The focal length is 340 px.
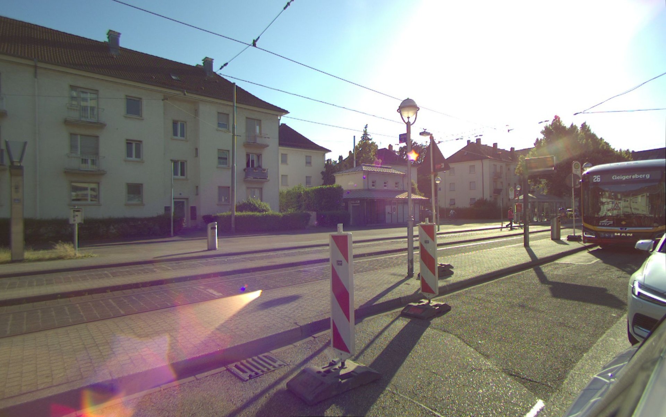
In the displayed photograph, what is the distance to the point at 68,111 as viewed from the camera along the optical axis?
69.7 ft

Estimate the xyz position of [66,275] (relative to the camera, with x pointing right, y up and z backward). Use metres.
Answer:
(-6.86, -1.77, -9.03)

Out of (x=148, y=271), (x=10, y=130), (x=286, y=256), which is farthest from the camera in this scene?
(x=10, y=130)

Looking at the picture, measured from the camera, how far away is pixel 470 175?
206ft

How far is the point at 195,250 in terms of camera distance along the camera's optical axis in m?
13.3

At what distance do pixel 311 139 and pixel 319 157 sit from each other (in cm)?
318

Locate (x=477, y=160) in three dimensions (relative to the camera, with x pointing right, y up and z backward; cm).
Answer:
(2681, 768, -6181)

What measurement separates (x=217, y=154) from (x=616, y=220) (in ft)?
82.1

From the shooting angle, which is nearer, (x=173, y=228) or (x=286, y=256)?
(x=286, y=256)

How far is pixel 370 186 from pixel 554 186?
102 feet

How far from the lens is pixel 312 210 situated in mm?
31756

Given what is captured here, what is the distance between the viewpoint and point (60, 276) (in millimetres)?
8760

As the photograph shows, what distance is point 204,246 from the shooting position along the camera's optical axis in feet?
49.6

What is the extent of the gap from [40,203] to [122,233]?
5.56m

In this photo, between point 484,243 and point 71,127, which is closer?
point 484,243

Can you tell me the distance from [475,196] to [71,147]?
194 ft

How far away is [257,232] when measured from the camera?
23.8m

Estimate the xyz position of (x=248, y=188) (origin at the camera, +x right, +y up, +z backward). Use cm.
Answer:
(-689, 130, -2958)

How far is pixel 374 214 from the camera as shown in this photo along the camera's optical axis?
113 ft

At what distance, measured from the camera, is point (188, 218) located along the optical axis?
26.5m

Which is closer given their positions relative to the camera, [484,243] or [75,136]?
[484,243]

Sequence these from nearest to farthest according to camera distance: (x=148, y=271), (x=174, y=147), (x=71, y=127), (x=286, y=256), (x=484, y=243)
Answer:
(x=148, y=271) < (x=286, y=256) < (x=484, y=243) < (x=71, y=127) < (x=174, y=147)

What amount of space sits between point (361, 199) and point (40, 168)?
951 inches
